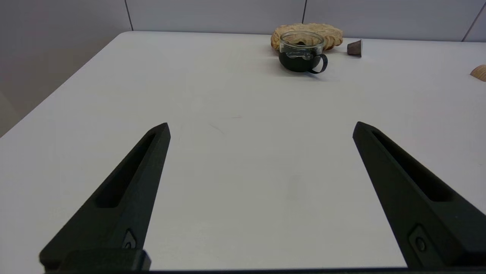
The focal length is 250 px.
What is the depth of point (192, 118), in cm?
32.8
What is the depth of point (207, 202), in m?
0.229
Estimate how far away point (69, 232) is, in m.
0.063
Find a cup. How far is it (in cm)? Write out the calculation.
Position in the image: (301, 55)
Endpoints: (279, 50), (321, 53)
Apparent size = √((321 - 279)² + (53 - 50)²) = 42 px
Real size ≈ 7.1 cm
Depth = focal length × real size / apparent size = 250 × 7.1 / 42 = 42.3 cm
